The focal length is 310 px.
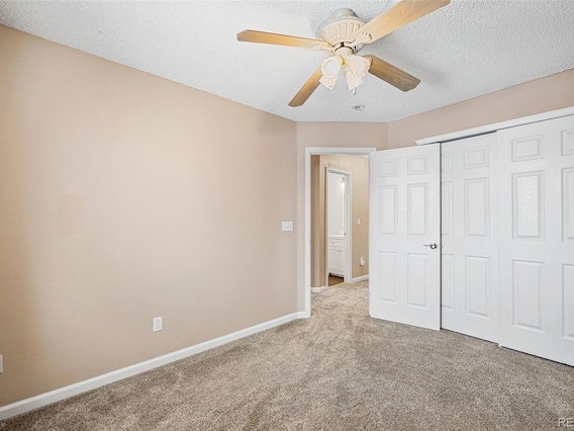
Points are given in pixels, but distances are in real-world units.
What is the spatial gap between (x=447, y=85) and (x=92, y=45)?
9.33 ft

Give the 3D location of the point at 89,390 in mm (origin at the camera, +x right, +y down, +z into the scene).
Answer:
(-1391, 1232, 2225)

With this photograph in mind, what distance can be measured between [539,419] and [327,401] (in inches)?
49.4

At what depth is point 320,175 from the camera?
5.03 meters

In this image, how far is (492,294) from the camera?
2863 millimetres

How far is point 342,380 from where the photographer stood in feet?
7.35

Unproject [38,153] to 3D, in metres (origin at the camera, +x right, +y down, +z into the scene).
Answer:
(-1.62, -0.41, 2.07)

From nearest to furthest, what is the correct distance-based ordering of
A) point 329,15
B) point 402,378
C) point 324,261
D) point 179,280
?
point 329,15, point 402,378, point 179,280, point 324,261

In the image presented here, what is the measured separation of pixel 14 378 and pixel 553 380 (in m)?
3.65

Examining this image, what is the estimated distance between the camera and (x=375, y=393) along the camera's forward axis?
2.07 m

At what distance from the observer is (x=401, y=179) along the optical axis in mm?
3440

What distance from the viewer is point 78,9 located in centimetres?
182

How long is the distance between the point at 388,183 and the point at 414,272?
41.5 inches

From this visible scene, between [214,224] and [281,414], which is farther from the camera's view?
[214,224]

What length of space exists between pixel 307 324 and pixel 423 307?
4.26 ft

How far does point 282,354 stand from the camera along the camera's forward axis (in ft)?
8.90

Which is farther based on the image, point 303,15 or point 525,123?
point 525,123

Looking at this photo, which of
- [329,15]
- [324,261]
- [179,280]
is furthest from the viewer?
[324,261]

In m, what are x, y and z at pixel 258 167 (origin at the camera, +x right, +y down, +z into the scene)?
(-0.31, -0.52, 3.33)

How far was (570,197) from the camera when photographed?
7.72 ft

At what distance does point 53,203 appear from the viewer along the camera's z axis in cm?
212

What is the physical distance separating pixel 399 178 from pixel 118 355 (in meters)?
3.16

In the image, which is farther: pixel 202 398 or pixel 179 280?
pixel 179 280
